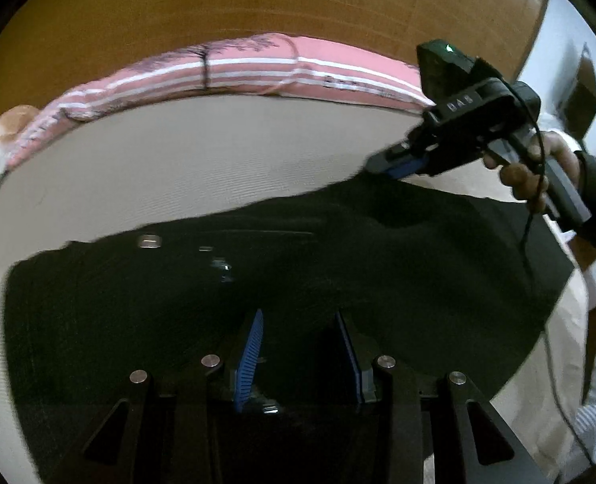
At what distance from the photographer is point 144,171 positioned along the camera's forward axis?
0.673ft

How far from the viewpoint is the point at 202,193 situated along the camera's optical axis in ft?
0.658

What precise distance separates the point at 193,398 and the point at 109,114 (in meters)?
0.429

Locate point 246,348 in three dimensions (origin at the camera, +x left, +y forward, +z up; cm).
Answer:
(1.9, 8.3, -3.9)

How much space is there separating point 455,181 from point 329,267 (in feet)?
0.964

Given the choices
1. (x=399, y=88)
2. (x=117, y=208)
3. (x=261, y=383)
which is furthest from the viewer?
(x=399, y=88)

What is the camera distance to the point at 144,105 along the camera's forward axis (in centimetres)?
28.7

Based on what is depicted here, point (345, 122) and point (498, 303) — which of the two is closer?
point (498, 303)

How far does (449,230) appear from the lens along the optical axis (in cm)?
20.0

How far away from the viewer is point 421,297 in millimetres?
152

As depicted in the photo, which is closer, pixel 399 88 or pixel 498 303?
pixel 498 303

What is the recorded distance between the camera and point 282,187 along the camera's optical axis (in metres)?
0.221

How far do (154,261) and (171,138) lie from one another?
195mm

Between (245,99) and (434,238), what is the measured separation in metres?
0.326

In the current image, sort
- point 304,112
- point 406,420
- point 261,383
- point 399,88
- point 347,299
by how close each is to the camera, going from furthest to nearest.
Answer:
point 399,88 > point 304,112 > point 347,299 > point 261,383 > point 406,420

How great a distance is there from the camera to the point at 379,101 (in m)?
0.400

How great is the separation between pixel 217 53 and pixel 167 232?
0.320 metres

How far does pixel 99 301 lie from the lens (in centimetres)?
9.9

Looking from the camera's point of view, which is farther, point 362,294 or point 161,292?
point 362,294

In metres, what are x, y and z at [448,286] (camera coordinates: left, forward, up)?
(-0.116, 0.161, -0.034)

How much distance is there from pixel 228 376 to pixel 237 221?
0.105 metres

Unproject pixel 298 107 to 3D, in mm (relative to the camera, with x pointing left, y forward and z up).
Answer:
(-2, 339, 209)

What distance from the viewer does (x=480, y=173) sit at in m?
0.368
